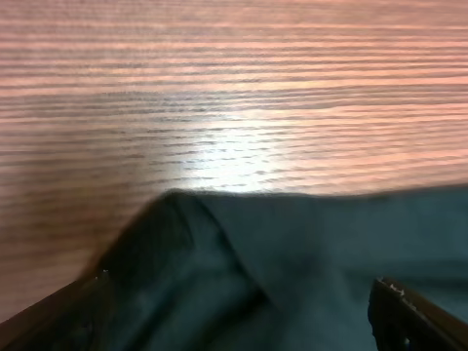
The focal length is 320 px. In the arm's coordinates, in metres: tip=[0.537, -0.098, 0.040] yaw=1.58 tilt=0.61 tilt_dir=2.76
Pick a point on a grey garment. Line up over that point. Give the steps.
Grey garment: at (244, 272)
Going straight down, the gripper lands at: (217, 265)
Offset right in the picture ≈ 0.012 m
Offset up in the picture ≈ -0.003 m
Picture right, in the arm's axes = (cos(yaw), sin(yaw)) = (cos(1.58), sin(1.58)) = (-0.009, 1.000)
Picture up, in the arm's axes = (-sin(yaw), cos(yaw)) = (-1.000, -0.009)
Move = offset right · picture right + offset up · picture up = 0.012 · (-0.009, 1.000) + (-0.003) · (-1.000, -0.009) = (0.003, 0.012) m
New position = tip + move = (0.537, -0.098) + (0.003, 0.012) = (0.540, -0.086) m
Length of the move = √(0.003² + 0.012²) = 0.012 m
Lined up to begin with (within 0.02 m)? 0.012 < 0.02, so yes
